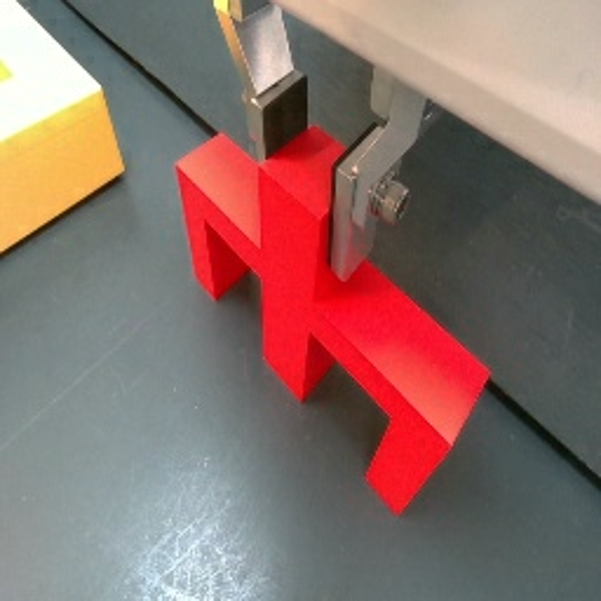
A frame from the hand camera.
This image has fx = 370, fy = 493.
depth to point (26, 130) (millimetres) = 213
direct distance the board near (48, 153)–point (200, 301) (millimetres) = 119
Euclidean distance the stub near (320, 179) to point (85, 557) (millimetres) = 156
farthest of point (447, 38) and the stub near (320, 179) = stub near (320, 179)
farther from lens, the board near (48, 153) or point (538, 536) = board near (48, 153)
